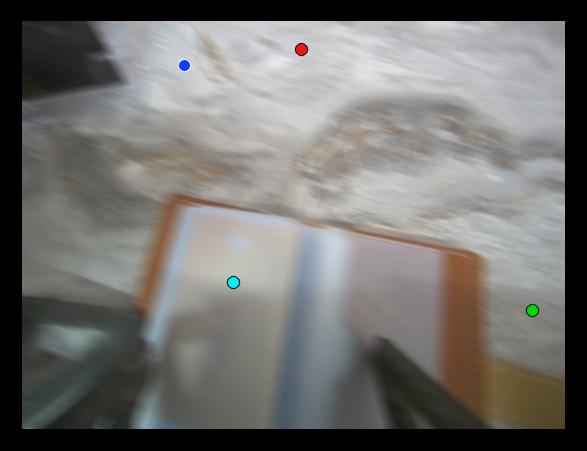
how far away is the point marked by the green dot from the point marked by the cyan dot 5.5 in
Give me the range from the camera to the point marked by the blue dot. 5.9 in
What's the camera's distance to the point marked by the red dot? 6.2 in
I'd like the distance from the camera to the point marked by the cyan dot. 4.1 in
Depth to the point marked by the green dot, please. 4.9 in
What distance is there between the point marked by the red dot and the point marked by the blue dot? 3.3 in
